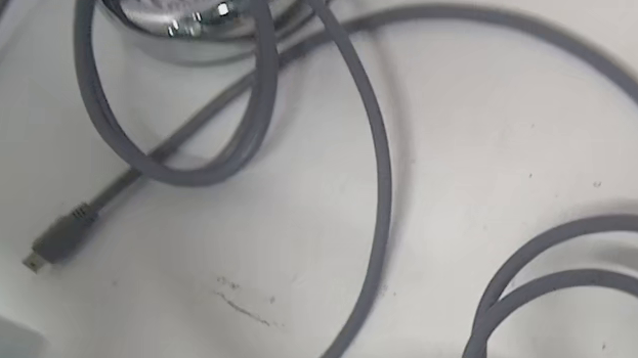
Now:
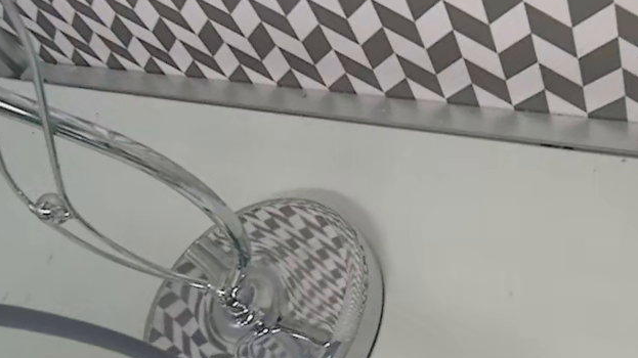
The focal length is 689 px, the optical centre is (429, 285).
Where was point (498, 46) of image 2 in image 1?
out of view
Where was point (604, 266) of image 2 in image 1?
out of view
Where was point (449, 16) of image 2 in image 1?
out of view
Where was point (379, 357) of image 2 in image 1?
out of view
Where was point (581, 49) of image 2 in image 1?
out of view
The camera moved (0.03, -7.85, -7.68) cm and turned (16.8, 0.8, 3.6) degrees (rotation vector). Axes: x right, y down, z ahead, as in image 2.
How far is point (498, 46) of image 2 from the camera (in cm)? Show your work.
Match in image 1: out of view, so can't triangulate
Estimated depth ≈ 37.5 cm
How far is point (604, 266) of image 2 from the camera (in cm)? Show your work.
Match in image 1: out of view, so can't triangulate
Estimated depth ≈ 36.0 cm
